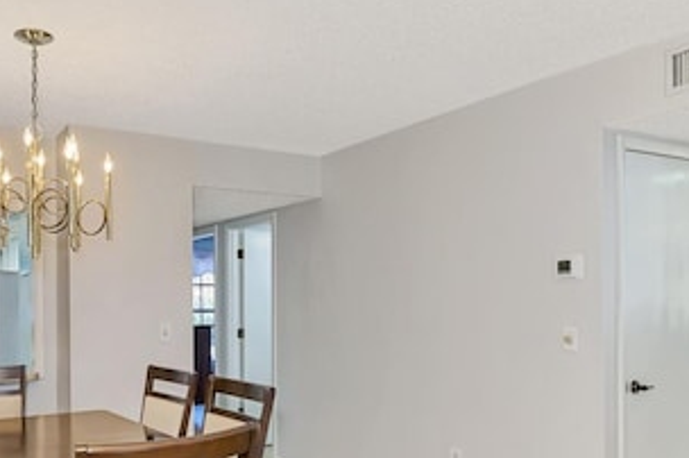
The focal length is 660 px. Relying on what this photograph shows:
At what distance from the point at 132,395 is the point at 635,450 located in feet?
9.03

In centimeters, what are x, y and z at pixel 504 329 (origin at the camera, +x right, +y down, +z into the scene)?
(83, 56, 385)

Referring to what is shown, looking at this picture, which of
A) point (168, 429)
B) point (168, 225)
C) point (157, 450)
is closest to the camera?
point (157, 450)

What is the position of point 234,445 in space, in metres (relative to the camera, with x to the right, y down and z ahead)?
(-0.27, 0.53, 1.57)

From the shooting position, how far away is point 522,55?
3405mm

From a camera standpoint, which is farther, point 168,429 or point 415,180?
point 415,180

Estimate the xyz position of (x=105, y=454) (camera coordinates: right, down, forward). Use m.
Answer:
(-0.52, 0.49, 1.33)

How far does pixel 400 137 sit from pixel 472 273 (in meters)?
1.05

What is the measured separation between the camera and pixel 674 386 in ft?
12.4

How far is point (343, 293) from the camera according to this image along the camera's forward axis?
4885 mm

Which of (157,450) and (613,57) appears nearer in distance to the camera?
(157,450)

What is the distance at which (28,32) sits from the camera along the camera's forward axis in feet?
8.47

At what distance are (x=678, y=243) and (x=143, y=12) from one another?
292cm

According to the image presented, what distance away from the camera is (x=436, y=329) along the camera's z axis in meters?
4.19

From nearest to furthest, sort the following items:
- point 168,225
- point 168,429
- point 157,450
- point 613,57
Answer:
point 157,450 → point 168,429 → point 613,57 → point 168,225

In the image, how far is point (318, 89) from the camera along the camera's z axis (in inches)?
144

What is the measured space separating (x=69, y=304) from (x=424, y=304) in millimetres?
2195

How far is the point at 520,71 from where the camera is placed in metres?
3.63

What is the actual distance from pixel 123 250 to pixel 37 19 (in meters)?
1.82

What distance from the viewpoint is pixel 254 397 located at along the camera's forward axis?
241cm

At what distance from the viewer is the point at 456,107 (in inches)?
164

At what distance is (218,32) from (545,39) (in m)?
1.41

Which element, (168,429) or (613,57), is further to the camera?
(613,57)
